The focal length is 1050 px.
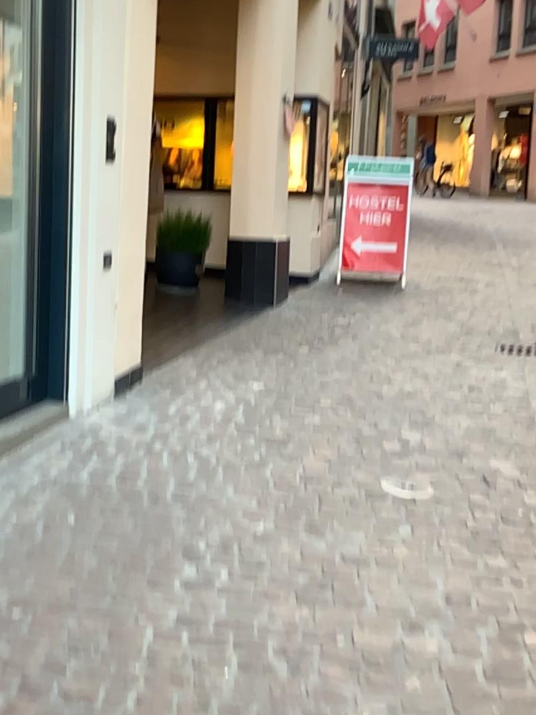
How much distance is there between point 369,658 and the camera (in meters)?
2.72

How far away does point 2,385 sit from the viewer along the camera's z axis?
14.6 feet

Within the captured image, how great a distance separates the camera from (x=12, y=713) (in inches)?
91.2

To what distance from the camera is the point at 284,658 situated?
2.68 m

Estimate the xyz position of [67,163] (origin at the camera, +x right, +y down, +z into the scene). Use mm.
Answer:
(-914, -884, 4683)

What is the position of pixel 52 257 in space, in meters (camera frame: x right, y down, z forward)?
(-0.98, -0.45, 4.68)

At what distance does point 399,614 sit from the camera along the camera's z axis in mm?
2985

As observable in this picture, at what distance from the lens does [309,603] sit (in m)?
2.99

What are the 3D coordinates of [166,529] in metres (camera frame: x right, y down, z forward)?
(-0.33, 0.56, 3.45)

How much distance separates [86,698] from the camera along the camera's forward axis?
2411mm

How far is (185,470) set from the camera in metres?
4.08

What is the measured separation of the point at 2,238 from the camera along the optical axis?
4.37 meters
